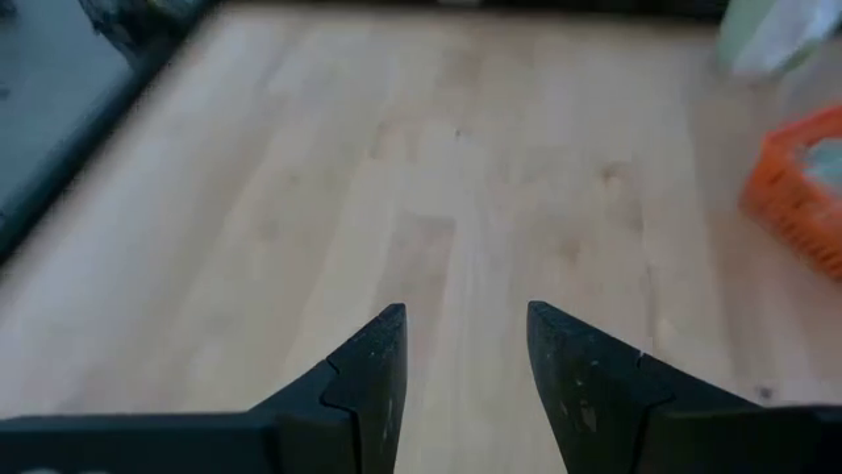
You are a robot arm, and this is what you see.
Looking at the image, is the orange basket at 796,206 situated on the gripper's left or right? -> right
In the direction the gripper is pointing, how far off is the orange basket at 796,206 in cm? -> 17.9
